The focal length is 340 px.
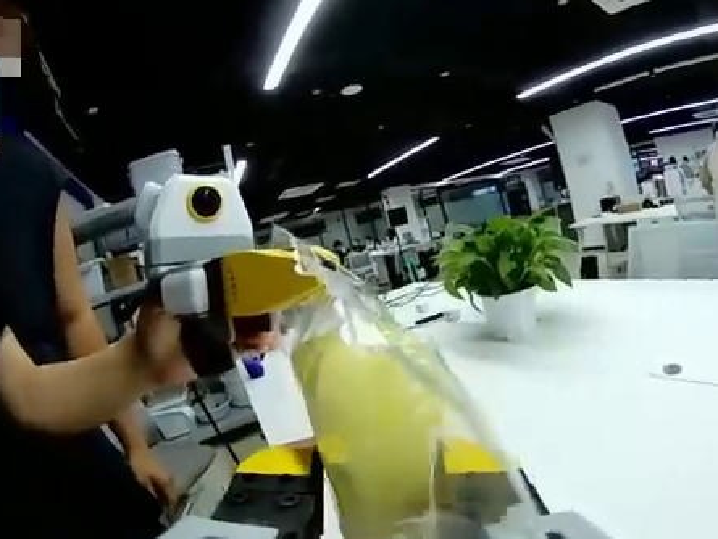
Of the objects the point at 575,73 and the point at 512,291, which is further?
the point at 575,73

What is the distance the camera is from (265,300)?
0.126 meters

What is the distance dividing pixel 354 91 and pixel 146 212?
3517 millimetres

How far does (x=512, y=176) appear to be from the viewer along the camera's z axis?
17.125ft

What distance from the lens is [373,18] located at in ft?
6.881

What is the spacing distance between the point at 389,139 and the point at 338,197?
1.367 m

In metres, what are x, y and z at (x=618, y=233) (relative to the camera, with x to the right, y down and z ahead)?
(3.203, -0.516, 3.312)

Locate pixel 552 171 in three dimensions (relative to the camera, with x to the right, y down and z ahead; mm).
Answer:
(3220, -1707, 4903)

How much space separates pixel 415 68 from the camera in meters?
2.988

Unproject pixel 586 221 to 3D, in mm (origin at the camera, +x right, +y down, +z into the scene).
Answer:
(2309, -530, 2898)

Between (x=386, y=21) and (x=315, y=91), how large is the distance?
112.4cm

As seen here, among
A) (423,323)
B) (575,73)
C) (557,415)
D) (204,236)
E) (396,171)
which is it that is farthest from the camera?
(396,171)

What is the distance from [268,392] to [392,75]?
127.42 inches

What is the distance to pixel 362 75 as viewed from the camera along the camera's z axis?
9.674ft

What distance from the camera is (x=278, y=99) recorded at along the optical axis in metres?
3.042

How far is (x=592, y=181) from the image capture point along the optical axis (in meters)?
4.151

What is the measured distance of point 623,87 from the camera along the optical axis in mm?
3380

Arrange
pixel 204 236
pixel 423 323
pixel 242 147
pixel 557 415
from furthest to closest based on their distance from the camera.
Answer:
1. pixel 242 147
2. pixel 423 323
3. pixel 557 415
4. pixel 204 236

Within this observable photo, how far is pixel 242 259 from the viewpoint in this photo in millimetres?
129

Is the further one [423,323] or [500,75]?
[500,75]

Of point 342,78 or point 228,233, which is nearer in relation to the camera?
point 228,233

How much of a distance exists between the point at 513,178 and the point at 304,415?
560.1cm

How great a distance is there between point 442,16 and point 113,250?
3450 millimetres
